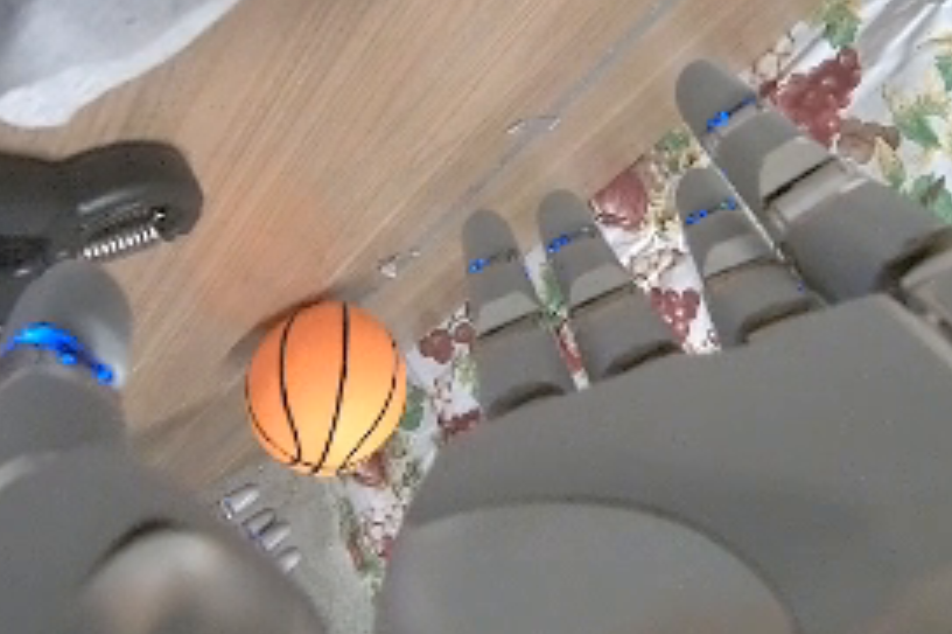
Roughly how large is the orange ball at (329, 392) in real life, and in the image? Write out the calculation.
Real size ≈ 10.4 cm
Endpoints: (271, 334), (380, 443)
Size in pixels = √((380 − 271)² + (443 − 334)²) = 154 px
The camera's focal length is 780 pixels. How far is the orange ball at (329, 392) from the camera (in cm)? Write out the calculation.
Depth = focal length × real size / size in pixels = 780 × 10.4 / 154 = 52.7 cm
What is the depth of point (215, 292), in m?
0.456
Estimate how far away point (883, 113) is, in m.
0.611
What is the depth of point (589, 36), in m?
0.426
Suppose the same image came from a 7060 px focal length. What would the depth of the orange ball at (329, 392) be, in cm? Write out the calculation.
Depth = focal length × real size / size in pixels = 7060 × 10.4 / 154 = 476.8 cm
